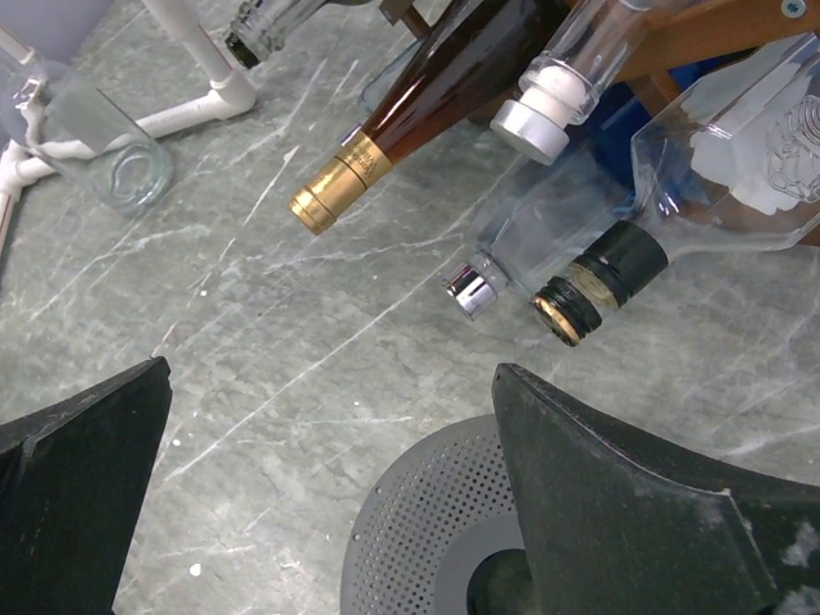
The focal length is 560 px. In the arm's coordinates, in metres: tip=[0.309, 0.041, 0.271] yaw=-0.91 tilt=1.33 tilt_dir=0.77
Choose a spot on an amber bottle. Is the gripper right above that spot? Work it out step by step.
Amber bottle: pixel (411, 115)
Spot straight below the gripper: (479, 474)
Gap right in the image ≈ -0.002 m
Gap up in the image ≈ 0.188 m
Image right, in the arm's axes = (cos(yaw), sin(yaw)) = (cos(-0.91), sin(-0.91)) = (0.614, -0.790)
Image up, in the arm's axes = (-sin(yaw), cos(yaw)) = (0.790, 0.614)
Move = gap right * image right + gap up * image up = -0.002 * (0.614, -0.790) + 0.188 * (0.790, 0.614) = (0.147, 0.117) m
Target = tip + move = (0.309, 0.041) + (0.147, 0.117) = (0.456, 0.158) m
Distance to move = sqrt(0.147^2 + 0.117^2) = 0.188 m
Lined up (within 0.02 m)? 0.188 >= 0.02, so no
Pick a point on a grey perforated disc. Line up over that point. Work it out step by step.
Grey perforated disc: pixel (411, 513)
Spot straight below the gripper: (479, 474)
Gap right in the image ≈ -0.040 m
Gap up in the image ≈ -0.019 m
Image right, in the arm's axes = (cos(yaw), sin(yaw)) = (cos(-0.91), sin(-0.91)) = (0.614, -0.790)
Image up, in the arm's axes = (-sin(yaw), cos(yaw)) = (0.790, 0.614)
Move = gap right * image right + gap up * image up = -0.040 * (0.614, -0.790) + (-0.019) * (0.790, 0.614) = (-0.040, 0.020) m
Target = tip + move = (0.309, 0.041) + (-0.040, 0.020) = (0.269, 0.061) m
Distance to move = sqrt((-0.040)^2 + 0.020^2) = 0.045 m
Lined up before the move (within 0.02 m)? 0.045 >= 0.02, so no
